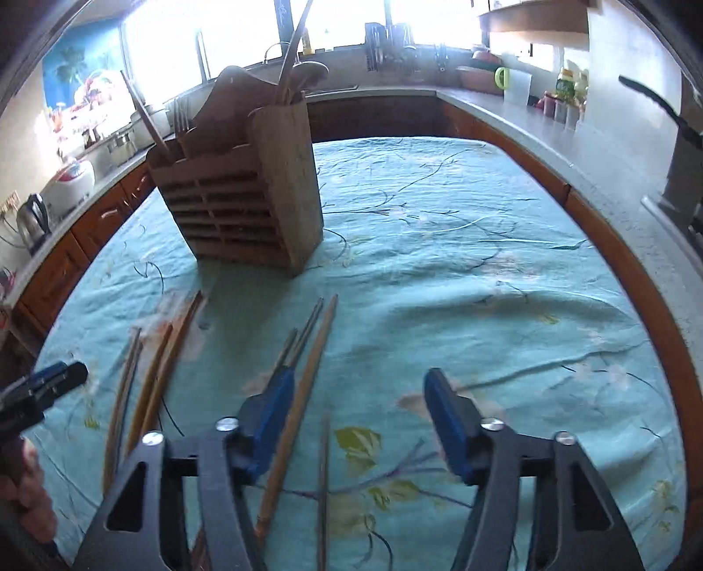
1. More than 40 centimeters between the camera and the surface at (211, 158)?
nope
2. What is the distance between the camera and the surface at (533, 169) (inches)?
14.3 inches
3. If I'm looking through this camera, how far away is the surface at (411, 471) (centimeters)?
11.9 centimeters
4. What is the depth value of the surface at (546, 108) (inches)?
22.5 inches
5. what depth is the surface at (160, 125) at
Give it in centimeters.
111.8 centimeters
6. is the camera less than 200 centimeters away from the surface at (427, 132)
yep
